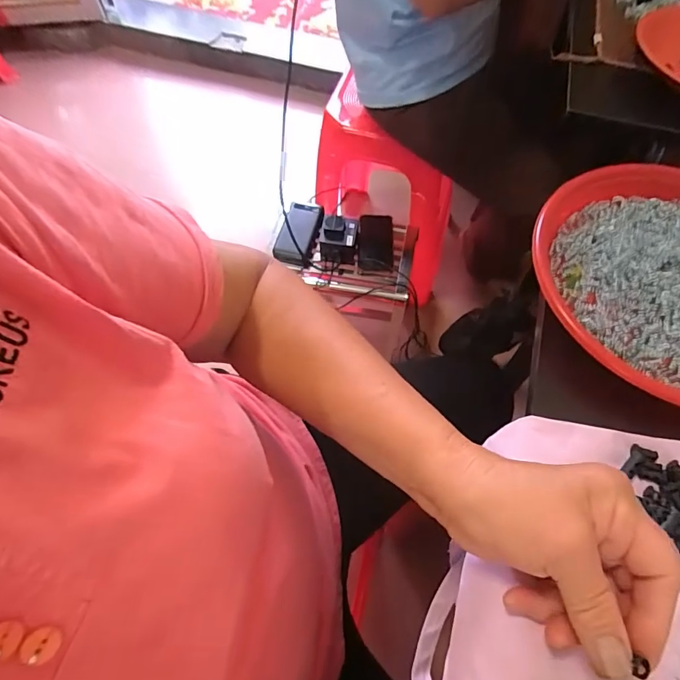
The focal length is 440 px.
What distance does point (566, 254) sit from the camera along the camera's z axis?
36.2 centimetres

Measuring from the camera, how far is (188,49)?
1851mm

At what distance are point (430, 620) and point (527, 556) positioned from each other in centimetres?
20.4

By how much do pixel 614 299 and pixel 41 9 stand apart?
221.8 centimetres

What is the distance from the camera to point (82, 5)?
1740mm

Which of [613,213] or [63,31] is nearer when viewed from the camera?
[613,213]

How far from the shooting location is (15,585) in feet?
0.53

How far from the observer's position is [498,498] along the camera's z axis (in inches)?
8.14

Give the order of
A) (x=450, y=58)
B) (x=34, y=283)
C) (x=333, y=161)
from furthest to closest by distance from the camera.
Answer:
1. (x=333, y=161)
2. (x=450, y=58)
3. (x=34, y=283)

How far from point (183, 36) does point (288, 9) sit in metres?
0.46

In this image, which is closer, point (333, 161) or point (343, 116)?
point (343, 116)

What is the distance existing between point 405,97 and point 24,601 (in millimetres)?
861

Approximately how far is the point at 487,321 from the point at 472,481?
0.73 meters

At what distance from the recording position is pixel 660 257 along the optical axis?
0.35 meters

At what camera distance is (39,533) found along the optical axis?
167mm

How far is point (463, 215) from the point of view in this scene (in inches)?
59.37

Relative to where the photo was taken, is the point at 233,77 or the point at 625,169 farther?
the point at 233,77

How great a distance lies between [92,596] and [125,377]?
0.09 m

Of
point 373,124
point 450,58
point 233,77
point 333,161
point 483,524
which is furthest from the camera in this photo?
point 233,77

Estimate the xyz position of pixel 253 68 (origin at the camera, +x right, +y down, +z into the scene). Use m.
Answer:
(-0.312, -1.030, 1.816)

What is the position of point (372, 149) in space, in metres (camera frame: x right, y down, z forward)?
(0.078, -0.396, 0.958)

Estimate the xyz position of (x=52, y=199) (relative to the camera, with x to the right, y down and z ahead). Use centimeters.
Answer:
(-12.0, -5.9, 20.7)

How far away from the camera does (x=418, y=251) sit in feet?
4.05
